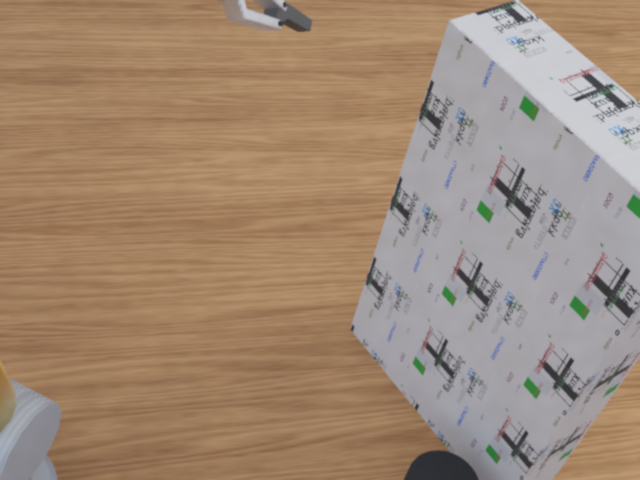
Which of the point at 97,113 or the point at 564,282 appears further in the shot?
the point at 97,113

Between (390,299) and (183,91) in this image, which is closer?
(390,299)

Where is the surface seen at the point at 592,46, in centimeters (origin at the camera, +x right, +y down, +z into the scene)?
(30.7, -21.8, 111.4)

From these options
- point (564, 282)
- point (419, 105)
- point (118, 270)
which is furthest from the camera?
point (419, 105)

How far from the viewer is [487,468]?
69.5cm

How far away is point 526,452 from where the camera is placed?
65.0 cm

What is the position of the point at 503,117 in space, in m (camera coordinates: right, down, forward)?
(0.104, -0.069, 0.559)

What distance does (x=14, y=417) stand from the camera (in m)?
0.537

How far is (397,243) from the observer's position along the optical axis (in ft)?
2.266

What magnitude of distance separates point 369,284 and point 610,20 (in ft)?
1.939

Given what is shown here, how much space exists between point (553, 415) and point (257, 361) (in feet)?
0.783

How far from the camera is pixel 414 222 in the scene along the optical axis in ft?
2.182

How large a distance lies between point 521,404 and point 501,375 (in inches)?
0.88

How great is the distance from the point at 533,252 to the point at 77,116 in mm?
486

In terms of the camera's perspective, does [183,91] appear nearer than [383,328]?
No

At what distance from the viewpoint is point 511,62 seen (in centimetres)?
55.0

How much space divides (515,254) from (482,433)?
15.7cm

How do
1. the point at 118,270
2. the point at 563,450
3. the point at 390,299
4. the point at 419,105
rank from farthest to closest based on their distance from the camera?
the point at 419,105, the point at 118,270, the point at 390,299, the point at 563,450

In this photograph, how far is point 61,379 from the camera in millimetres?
714

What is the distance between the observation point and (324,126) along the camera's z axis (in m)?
0.946

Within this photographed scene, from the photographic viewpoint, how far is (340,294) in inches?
31.94

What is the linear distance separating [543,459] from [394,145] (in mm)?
380

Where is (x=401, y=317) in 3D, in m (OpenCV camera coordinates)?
(0.059, 0.056, 0.719)
